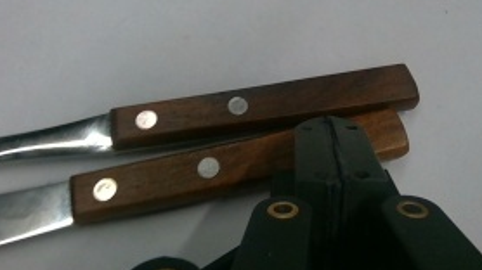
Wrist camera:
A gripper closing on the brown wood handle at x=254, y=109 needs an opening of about 13 mm.
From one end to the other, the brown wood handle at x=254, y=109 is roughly 96 mm.
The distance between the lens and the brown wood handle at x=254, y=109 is 115 mm.
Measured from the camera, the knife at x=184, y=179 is 103 mm away.
